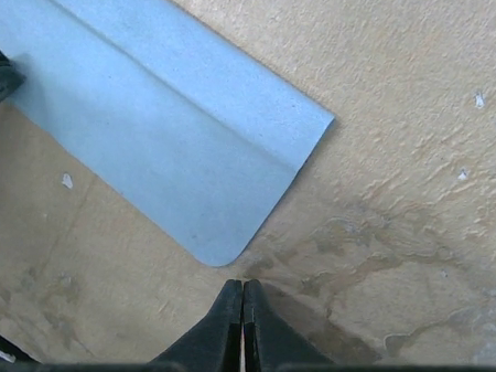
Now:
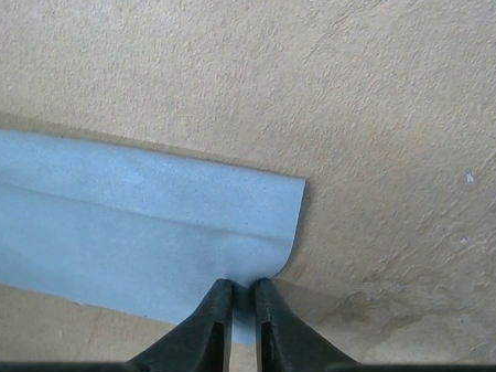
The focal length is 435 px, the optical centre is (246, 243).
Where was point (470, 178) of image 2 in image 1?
[479, 100]
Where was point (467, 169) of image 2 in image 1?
[478, 89]
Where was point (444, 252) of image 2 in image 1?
[439, 186]
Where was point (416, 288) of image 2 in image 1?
[401, 225]
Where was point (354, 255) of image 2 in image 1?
[341, 174]
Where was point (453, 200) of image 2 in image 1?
[457, 124]
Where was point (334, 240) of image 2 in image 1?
[323, 153]
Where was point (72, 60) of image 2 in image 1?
out of view
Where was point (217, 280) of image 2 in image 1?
moved
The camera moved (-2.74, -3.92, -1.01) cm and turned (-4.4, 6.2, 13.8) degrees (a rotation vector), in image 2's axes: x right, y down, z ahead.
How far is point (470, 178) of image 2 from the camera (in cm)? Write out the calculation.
In image 1: (479, 100)
Lens distortion: small
Without the rotation = (479, 100) rotated by (4.4, -6.2, -13.8) degrees = (385, 24)
Disparity in y = 24 - 178 = -154 px
Pixels from centre = 24 - 243 = -219 px
Depth = (focal length * move down - pixels from centre * move ahead) / disparity = (435 * (-3.92) - (-219) * (-1.01)) / (-154) = (-1705.2 - 221.19) / (-154) = -1926.39 / (-154) = 12.5 cm
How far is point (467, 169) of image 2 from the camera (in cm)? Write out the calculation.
In image 1: (478, 89)
Lens distortion: small
Without the rotation = (478, 89) rotated by (4.4, -6.2, -13.8) degrees = (382, 13)
Disparity in y = 13 - 169 = -156 px
Pixels from centre = 13 - 243 = -230 px
Depth = (focal length * move down - pixels from centre * move ahead) / disparity = (435 * (-3.92) - (-230) * (-1.01)) / (-156) = (-1705.2 - 232.3) / (-156) = -1937.5 / (-156) = 12.4 cm
